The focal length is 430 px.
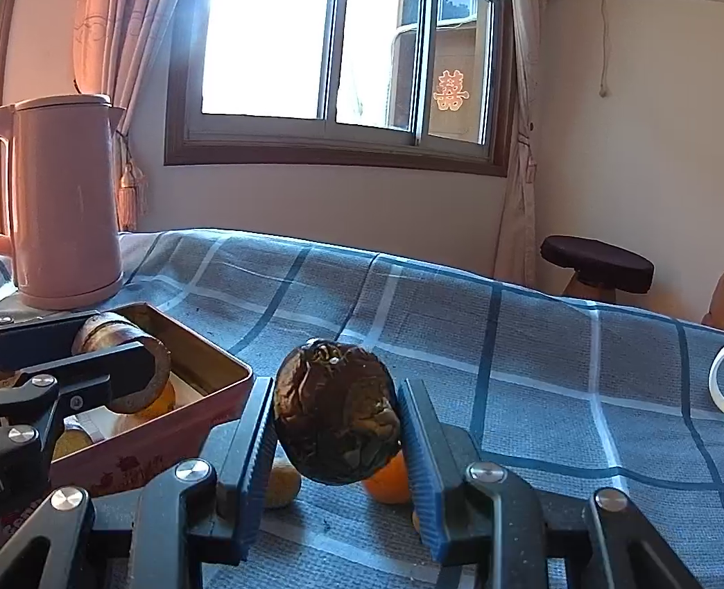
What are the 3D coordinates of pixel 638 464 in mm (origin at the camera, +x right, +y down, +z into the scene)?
(199, 122, 240)

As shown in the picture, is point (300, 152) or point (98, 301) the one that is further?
point (300, 152)

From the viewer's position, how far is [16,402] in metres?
0.085

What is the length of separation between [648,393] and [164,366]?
15.14 inches

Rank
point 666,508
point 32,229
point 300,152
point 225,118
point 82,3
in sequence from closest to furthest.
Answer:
point 666,508
point 32,229
point 82,3
point 225,118
point 300,152

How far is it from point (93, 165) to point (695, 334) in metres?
0.656

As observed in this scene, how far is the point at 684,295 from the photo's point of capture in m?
1.828

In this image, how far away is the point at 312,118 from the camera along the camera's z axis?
142.7cm

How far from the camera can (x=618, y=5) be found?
1.701 m

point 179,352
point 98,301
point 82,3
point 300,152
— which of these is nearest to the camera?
point 179,352

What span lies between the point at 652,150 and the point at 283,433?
8.184ft

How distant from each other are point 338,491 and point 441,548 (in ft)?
0.559

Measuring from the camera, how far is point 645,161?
1.869 metres

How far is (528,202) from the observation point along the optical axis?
7.299 feet

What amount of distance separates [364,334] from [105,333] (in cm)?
26.4

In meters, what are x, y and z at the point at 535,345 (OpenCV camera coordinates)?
(0.159, 0.047, 0.366)

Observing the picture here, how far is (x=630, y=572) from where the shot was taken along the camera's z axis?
0.048m

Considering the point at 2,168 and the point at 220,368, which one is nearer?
the point at 220,368

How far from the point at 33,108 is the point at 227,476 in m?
0.439

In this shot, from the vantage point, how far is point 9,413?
83 mm

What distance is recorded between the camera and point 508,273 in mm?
2352

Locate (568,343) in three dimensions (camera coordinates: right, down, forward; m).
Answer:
(0.192, 0.046, 0.361)
